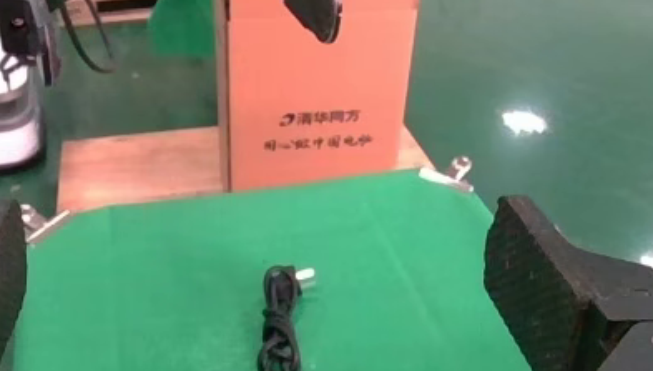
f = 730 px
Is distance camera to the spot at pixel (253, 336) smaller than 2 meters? yes
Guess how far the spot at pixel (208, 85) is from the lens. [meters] 2.74
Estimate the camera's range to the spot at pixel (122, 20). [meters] 3.25
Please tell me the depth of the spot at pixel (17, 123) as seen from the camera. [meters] 2.17
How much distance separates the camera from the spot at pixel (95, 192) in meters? 2.11
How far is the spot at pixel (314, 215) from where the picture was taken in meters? 0.96
